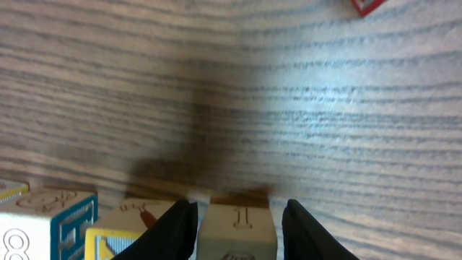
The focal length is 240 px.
Q1. If you nudge a selection box from the pale cube at (238, 237) to the yellow cube at (116, 231) on this image using arrow keys, do you press right or left?
A1. left

Q2. If the pale cube at (238, 237) and the yellow cube at (116, 231) traded places in a tray, with the pale cube at (238, 237) moving to where the yellow cube at (116, 231) is, which way in the image would the pale cube at (238, 237) move, left or right?
A2. left

